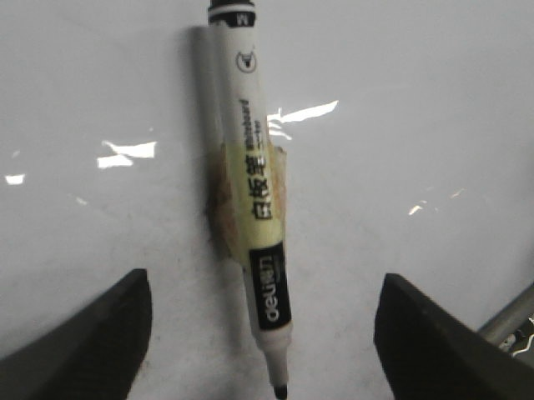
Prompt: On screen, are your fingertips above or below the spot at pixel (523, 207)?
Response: Below.

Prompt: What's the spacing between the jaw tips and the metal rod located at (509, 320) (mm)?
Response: 230 millimeters.

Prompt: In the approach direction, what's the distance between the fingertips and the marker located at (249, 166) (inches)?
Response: 0.8 inches.

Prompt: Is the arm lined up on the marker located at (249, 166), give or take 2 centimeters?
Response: No.

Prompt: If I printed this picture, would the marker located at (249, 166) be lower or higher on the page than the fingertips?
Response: Higher.

